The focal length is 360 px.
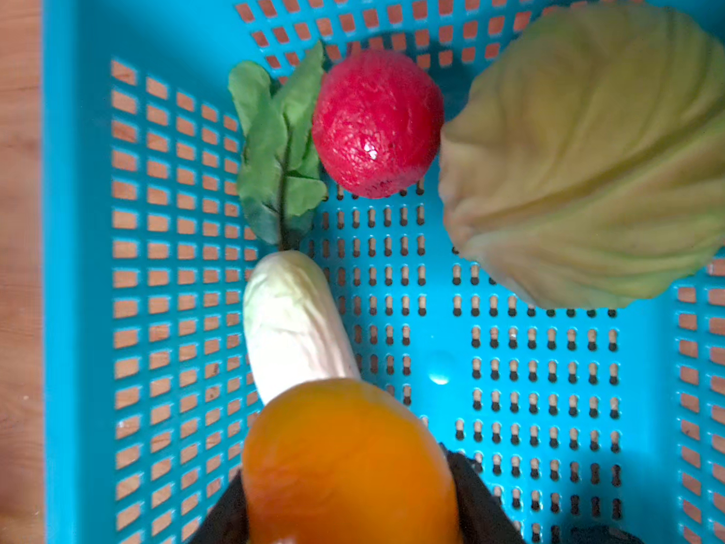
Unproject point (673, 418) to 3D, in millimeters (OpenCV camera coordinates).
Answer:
(137, 61, 163)

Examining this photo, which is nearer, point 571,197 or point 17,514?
point 571,197

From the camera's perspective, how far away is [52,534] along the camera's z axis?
12.4 cm

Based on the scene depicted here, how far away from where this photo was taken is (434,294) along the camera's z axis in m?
0.195

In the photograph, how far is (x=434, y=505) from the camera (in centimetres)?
7.5

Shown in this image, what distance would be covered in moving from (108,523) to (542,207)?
0.596 ft

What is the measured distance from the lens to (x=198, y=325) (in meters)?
0.168

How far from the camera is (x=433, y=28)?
0.160 m

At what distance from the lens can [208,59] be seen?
16.7cm

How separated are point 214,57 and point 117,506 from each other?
18.2 centimetres

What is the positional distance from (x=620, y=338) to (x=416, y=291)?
0.099 meters

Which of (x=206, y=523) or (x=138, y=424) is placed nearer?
(x=206, y=523)

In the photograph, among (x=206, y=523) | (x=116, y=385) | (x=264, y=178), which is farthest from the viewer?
(x=264, y=178)

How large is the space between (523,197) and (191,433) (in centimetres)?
16.6

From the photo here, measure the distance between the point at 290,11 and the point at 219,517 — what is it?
0.172 meters

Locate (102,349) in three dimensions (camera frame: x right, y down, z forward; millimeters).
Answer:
(-94, 26, 129)

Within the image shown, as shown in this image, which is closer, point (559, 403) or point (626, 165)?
point (626, 165)

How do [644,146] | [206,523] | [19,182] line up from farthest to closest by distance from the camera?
[19,182], [644,146], [206,523]

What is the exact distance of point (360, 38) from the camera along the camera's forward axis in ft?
0.544

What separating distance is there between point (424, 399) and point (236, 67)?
0.189 metres

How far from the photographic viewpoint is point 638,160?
3.99 inches

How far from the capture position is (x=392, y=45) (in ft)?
0.555

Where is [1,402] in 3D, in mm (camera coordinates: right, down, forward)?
(-276, 94, 272)
